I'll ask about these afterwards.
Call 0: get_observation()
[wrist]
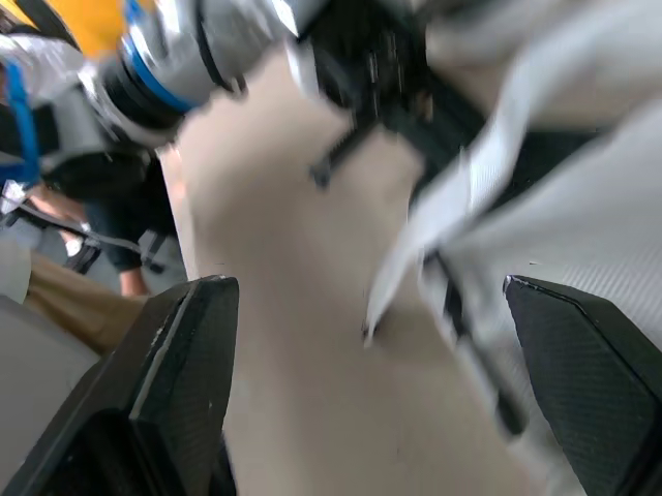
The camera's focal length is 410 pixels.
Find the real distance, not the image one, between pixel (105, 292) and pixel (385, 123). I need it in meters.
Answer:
0.904 meters.
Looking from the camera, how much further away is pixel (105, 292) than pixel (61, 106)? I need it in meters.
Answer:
0.617 meters.
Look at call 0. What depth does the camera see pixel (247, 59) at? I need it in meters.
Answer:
0.242 meters.
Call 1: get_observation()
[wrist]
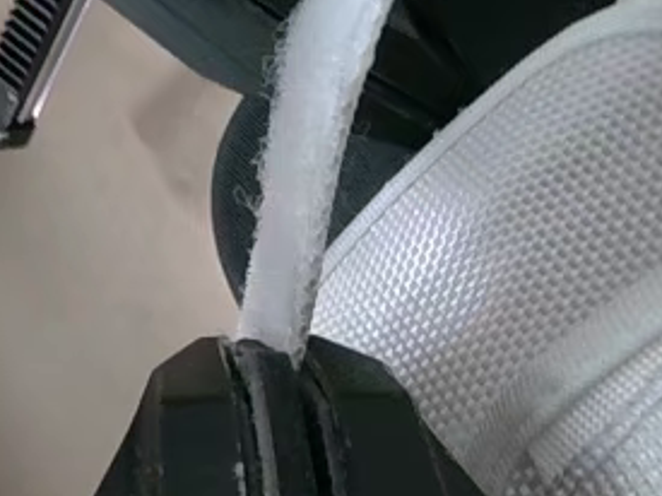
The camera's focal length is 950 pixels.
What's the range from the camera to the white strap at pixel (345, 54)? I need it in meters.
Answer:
0.090 meters.
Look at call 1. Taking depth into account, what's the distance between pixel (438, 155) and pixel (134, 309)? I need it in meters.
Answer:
0.099 meters.
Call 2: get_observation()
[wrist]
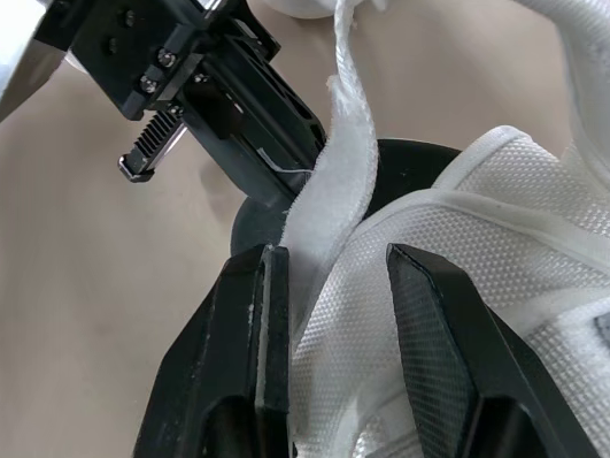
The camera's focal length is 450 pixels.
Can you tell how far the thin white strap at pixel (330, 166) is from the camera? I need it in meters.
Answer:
0.098 meters.
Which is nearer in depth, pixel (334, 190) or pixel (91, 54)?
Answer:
Pixel (334, 190).
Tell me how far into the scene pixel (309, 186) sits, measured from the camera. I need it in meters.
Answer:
0.101 meters.
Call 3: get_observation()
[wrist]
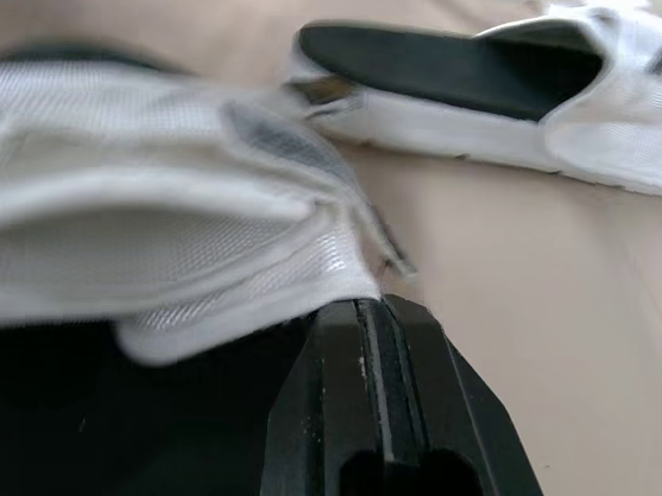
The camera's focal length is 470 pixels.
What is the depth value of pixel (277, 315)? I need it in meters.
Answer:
0.092 meters.
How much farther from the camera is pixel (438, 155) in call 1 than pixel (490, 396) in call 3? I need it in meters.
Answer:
0.066 meters.
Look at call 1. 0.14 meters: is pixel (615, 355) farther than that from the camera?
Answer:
No.
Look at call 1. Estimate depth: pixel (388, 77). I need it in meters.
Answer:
0.149 meters.
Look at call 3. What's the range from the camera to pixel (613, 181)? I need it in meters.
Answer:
0.227 meters.
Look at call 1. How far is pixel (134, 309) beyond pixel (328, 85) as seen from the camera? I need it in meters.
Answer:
0.115 meters.
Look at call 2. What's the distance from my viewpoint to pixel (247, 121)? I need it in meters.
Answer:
0.137 meters.
